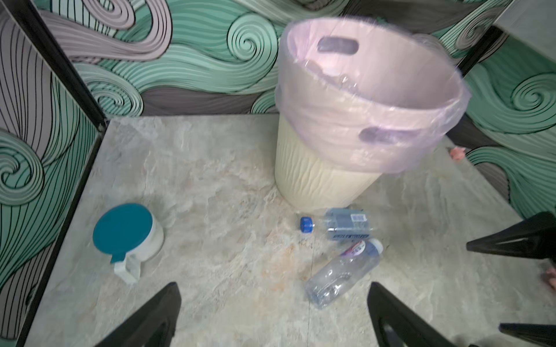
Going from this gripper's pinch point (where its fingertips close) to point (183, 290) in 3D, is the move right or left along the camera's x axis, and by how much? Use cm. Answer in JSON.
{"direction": "left", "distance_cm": 16.3}

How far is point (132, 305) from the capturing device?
333mm

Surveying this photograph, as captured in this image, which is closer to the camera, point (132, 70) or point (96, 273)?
point (96, 273)

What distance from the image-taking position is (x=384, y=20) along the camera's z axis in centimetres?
55.0

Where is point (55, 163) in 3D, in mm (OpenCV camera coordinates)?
(-486, -33, 432)

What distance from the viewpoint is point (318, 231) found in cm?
44.8

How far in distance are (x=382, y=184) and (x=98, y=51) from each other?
79.0cm

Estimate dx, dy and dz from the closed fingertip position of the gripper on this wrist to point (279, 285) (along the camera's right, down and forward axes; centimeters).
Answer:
(1.2, 14.2, 28.4)

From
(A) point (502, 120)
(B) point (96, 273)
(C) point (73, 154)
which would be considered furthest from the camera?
(A) point (502, 120)

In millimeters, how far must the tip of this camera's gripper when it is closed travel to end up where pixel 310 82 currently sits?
225

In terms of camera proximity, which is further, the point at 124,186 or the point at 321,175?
the point at 124,186

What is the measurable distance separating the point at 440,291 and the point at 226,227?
1.545 ft

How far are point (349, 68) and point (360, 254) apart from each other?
36.4 cm

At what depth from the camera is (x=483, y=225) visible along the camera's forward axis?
1.692ft

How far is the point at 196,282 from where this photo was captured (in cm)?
36.3

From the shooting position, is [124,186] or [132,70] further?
[132,70]

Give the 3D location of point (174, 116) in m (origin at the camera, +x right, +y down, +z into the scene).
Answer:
(-0.305, -0.180, 0.600)

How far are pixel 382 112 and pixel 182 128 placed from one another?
534 mm

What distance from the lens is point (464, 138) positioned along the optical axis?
0.727 m

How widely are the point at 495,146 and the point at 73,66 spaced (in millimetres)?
1247

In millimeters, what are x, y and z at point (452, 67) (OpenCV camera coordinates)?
(272, -158, 296)

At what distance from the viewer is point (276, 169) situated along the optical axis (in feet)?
1.612

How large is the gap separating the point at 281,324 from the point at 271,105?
0.582 meters

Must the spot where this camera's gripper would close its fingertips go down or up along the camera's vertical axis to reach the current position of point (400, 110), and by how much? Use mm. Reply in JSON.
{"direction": "up", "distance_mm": 123}

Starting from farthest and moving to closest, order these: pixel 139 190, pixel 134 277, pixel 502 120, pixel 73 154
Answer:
pixel 502 120, pixel 73 154, pixel 139 190, pixel 134 277

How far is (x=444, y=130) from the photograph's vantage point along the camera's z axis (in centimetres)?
24.1

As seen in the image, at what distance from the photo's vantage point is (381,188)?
0.542 metres
